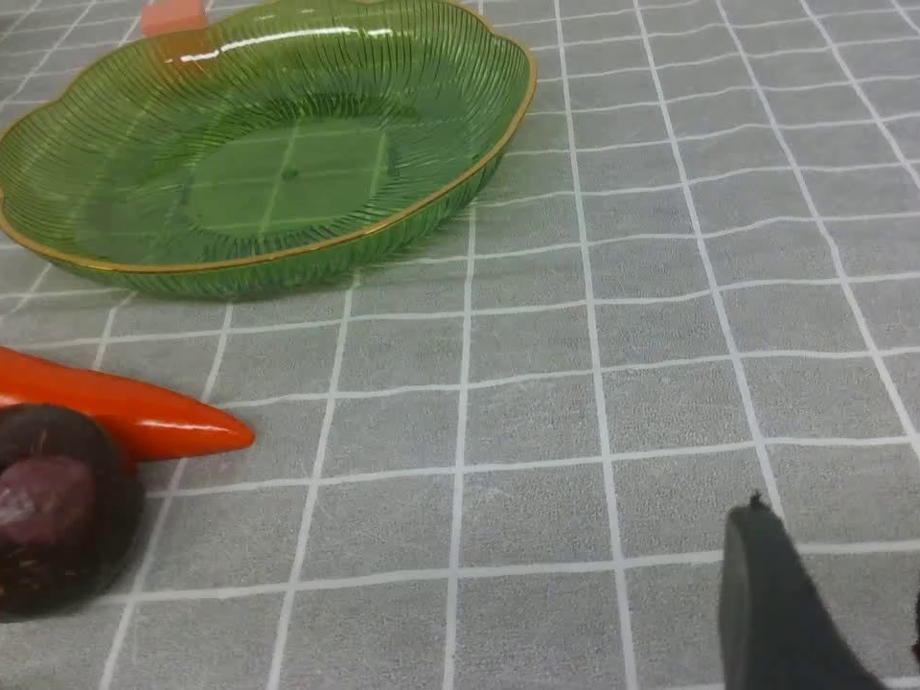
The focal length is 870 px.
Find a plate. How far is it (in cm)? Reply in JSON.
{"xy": [266, 142], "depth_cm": 46.4}
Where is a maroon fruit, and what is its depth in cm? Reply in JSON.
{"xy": [19, 494], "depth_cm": 23.5}
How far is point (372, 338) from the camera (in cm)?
33.4
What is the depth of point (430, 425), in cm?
29.7
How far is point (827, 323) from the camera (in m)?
0.312
